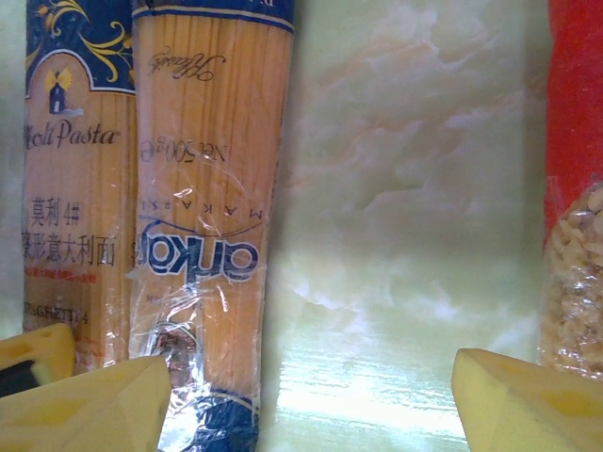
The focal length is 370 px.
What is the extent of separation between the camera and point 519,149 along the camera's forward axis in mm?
145

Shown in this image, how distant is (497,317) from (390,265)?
0.155ft

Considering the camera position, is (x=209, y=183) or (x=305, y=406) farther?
(x=305, y=406)

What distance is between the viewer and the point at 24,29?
22.6 centimetres

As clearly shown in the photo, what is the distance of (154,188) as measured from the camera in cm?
15.9

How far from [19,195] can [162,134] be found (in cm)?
14.1

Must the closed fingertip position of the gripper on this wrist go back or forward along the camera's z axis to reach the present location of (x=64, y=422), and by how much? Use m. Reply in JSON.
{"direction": "back", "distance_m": 0.029}

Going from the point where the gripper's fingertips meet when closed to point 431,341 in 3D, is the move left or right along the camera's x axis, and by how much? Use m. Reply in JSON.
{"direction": "right", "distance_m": 0.052}

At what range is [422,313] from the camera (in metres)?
0.157

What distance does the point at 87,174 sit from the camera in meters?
0.176

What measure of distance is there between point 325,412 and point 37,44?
0.233 m

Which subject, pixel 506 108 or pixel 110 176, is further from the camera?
pixel 110 176

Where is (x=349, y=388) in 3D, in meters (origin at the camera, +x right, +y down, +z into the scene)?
(0.020, 0.074, 0.167)

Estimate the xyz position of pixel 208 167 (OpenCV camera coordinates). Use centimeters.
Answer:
(-4.0, -2.5, 15.2)

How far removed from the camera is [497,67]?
0.147 metres

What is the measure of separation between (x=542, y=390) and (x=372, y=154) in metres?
0.114

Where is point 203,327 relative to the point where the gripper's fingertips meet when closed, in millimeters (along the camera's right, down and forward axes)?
(-44, 6, 62)

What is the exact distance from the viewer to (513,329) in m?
0.147

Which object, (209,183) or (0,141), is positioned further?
(0,141)

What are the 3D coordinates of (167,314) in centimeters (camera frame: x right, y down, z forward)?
(-5.9, 3.8, 15.7)

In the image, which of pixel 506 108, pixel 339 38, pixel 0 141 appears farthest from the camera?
pixel 0 141

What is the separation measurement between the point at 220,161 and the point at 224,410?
0.106 metres

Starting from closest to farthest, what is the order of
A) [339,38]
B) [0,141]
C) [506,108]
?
[506,108]
[339,38]
[0,141]

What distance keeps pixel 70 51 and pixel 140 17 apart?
0.049 m

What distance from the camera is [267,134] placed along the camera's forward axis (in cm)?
15.8

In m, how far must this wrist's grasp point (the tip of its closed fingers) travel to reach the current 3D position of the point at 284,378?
0.092

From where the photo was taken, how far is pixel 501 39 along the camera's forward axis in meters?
0.147
